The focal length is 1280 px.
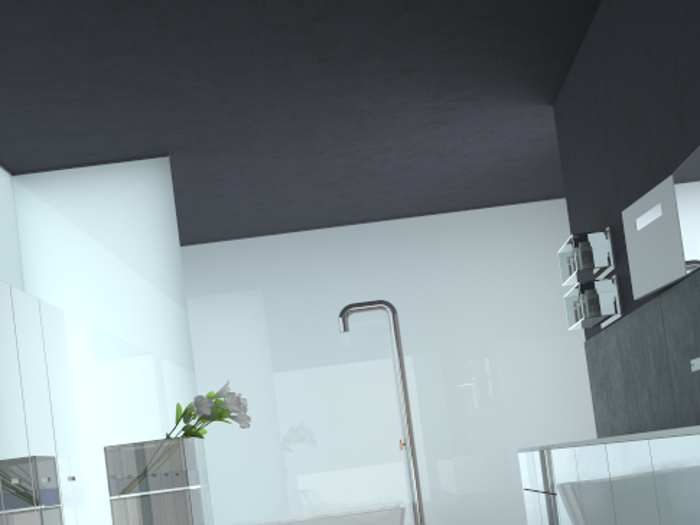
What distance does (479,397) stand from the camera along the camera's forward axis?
13905mm

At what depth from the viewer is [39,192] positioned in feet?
34.3

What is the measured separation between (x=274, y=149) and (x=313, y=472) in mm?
4475

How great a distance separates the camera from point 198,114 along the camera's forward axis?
31.1ft

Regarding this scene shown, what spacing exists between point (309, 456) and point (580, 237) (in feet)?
19.8

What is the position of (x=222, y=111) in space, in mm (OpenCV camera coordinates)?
(-917, -1084, 9496)

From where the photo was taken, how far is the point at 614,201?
27.6ft

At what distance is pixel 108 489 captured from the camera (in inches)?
365

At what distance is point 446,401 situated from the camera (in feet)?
45.6

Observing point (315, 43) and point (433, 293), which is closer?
point (315, 43)

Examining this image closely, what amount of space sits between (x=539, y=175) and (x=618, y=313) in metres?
4.58

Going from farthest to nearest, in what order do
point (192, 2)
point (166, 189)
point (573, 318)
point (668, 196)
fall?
1. point (166, 189)
2. point (573, 318)
3. point (192, 2)
4. point (668, 196)

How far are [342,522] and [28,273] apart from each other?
4.15 meters

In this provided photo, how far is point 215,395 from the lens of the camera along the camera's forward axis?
31.9 feet

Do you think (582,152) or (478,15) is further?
(582,152)

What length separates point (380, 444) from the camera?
545 inches

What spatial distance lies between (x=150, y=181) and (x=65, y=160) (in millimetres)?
671

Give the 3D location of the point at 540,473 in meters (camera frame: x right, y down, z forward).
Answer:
(1.20, 1.33, 7.95)

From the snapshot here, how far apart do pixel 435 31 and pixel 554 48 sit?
108cm

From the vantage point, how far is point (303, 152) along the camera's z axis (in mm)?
10916

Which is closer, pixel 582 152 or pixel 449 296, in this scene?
pixel 582 152

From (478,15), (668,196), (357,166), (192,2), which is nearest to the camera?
(668,196)

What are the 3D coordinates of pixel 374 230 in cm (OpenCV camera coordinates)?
(27, -35, 1423)
